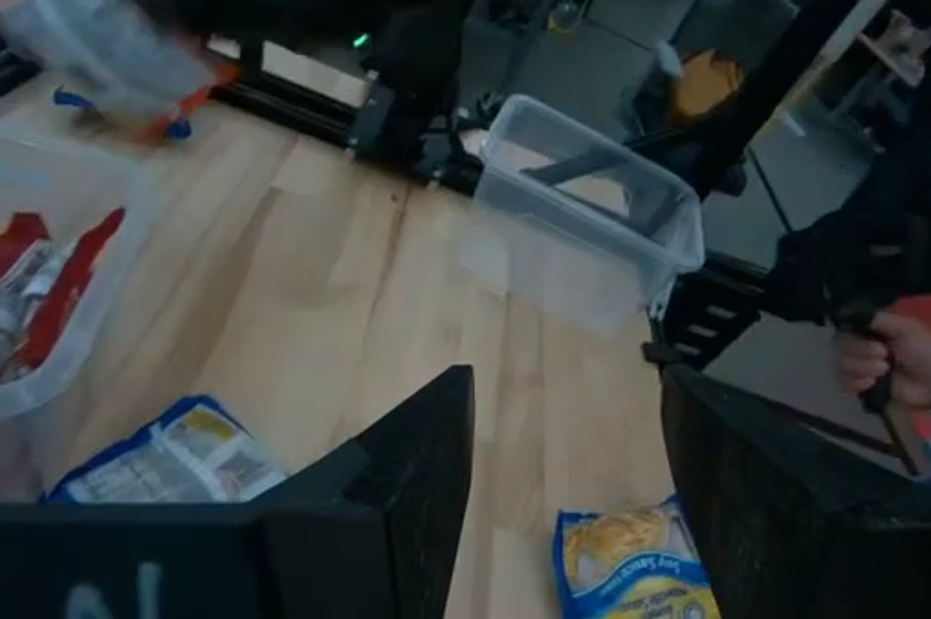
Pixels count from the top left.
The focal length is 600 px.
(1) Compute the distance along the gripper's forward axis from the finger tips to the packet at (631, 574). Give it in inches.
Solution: Roughly 10.5 inches.
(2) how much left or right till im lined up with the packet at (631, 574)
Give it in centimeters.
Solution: Right 7.4 centimeters.
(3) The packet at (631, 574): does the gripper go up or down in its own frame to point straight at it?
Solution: Down.
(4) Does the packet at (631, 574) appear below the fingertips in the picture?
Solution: Yes.
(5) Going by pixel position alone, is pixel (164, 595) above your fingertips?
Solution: No.
